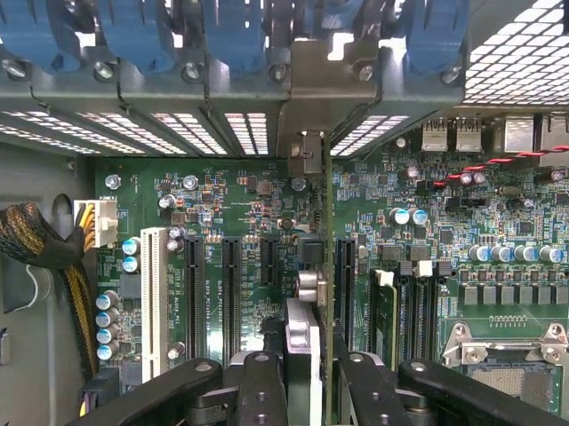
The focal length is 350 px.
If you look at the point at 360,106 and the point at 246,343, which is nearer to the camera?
the point at 360,106

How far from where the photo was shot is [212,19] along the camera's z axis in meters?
0.067

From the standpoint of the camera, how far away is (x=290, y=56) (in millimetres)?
81

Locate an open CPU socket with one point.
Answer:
[506,364]

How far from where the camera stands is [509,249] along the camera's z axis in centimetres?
18.9

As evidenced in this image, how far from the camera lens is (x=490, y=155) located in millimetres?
178

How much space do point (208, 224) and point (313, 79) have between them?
0.123 meters

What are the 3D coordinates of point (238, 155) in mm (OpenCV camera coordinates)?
(-23, -32, 182)

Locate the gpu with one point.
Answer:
[328,265]

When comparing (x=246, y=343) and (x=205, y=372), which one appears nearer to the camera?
(x=205, y=372)

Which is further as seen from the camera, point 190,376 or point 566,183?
point 566,183

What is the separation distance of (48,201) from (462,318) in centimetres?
22.3

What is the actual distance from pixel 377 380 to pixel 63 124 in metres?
0.120

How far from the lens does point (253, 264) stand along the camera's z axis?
192mm

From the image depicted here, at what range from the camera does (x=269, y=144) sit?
0.478ft

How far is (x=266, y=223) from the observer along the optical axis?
7.55 inches

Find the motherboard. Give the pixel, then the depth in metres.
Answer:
(240, 213), 0.191 metres

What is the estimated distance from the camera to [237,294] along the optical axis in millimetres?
191

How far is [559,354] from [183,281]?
21.4 centimetres

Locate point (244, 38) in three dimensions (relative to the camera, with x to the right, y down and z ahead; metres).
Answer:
(-0.008, -0.036, 0.070)
